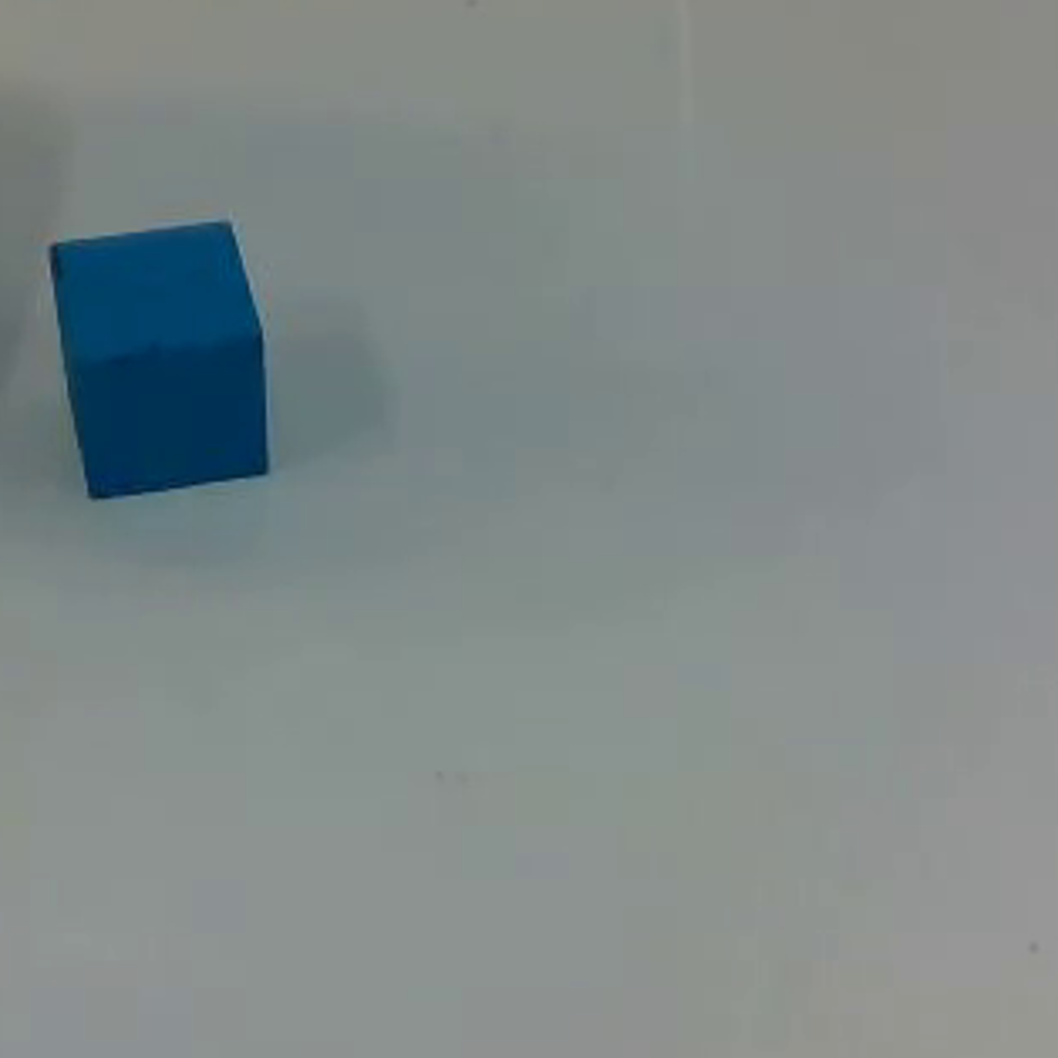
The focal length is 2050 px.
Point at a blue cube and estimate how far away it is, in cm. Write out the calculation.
Pixel: (160, 328)
Edges: (146, 234), (182, 484)
Span in pixels = sqrt((182 - 146)^2 + (484 - 234)^2) = 253 px
True span: about 6.6 cm
Distance = focal length * true span / span in pixels = 2050 * 6.6 / 253 = 53.5 cm
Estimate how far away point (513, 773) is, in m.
0.487
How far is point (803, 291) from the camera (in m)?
0.601
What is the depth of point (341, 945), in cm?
45.6
